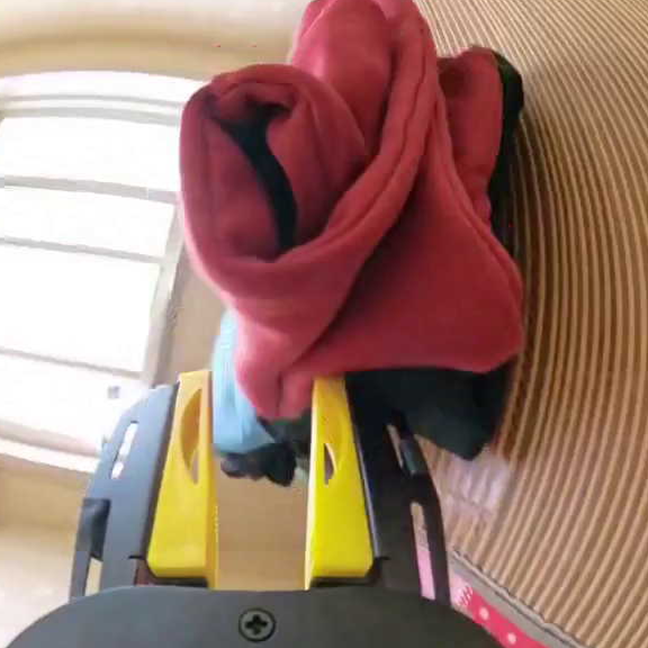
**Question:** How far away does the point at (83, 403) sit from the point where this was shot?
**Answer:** 97.4 centimeters.

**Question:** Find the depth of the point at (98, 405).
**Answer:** The camera is 99.6 centimeters from the point at (98, 405).

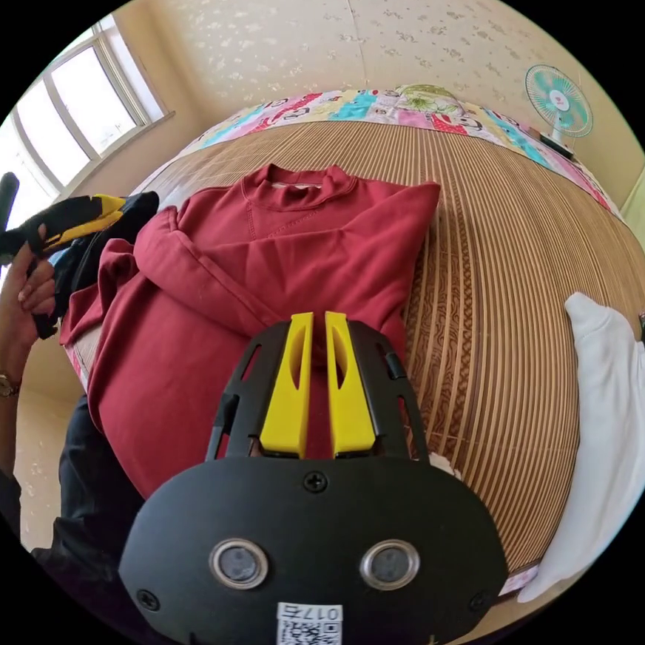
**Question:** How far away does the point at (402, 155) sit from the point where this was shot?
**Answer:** 28.6 centimeters.

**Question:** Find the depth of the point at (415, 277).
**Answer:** The camera is 18.2 centimeters from the point at (415, 277).

